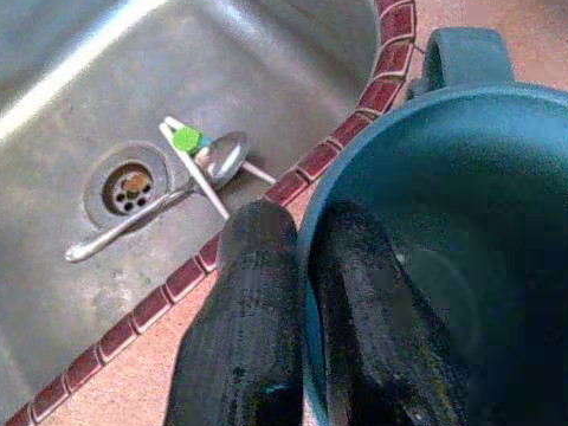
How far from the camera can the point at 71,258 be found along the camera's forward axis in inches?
15.56

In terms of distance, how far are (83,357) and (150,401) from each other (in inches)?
1.53

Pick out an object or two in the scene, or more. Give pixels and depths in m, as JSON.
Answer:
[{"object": "spoon", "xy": [226, 156], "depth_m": 0.369}]

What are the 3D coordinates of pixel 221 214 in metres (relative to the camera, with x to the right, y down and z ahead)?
(-0.049, 0.001, 0.371)

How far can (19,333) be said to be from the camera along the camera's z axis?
0.378 meters

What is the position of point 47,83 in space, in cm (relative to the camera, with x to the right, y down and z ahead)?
(-22.1, -12.1, 43.1)

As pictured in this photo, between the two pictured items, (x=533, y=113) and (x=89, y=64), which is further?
(x=89, y=64)

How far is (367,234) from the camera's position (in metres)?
0.073

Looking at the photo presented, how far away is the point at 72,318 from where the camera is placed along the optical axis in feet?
1.236

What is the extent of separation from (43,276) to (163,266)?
111mm

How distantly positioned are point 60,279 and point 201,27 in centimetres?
25.2

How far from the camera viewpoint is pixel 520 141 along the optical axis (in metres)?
0.088

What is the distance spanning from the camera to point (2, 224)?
1.379 feet

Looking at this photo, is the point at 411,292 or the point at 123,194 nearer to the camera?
the point at 411,292

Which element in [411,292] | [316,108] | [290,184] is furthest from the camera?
[316,108]

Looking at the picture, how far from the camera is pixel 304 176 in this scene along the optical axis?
0.200m

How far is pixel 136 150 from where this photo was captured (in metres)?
0.414

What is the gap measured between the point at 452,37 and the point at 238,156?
0.280 metres
